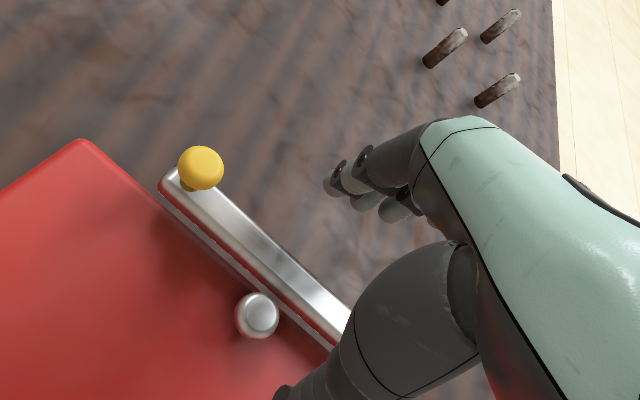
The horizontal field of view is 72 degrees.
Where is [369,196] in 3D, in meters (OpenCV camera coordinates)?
(0.025, -0.002, 0.222)

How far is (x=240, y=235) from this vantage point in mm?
195

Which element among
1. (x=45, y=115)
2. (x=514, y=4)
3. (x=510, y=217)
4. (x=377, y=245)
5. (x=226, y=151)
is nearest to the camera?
(x=510, y=217)

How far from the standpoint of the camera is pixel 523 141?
53.5 cm

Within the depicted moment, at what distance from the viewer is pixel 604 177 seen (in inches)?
98.71

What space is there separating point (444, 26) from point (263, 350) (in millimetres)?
467

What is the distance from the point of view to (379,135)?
1.314ft

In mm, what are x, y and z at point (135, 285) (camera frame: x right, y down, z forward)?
(-76, 35, 184)

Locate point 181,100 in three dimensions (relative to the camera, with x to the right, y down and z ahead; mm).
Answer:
(-95, -68, 305)

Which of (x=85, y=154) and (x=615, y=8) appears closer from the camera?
(x=85, y=154)

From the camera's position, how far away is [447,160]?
0.117 metres

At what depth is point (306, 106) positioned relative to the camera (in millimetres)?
366

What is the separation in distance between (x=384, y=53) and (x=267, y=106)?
0.168 meters

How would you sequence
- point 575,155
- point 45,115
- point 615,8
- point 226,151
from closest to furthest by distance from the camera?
point 45,115 < point 226,151 < point 575,155 < point 615,8

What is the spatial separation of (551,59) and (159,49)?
1.951 ft

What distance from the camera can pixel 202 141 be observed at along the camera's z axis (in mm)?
302

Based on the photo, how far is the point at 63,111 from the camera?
260 millimetres

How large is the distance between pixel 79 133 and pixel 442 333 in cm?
24.5

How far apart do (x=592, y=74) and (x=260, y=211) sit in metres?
3.381

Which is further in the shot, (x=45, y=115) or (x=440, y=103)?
(x=440, y=103)

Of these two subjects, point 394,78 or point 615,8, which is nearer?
point 394,78

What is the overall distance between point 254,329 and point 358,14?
36.5 centimetres

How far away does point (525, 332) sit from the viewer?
0.075 metres
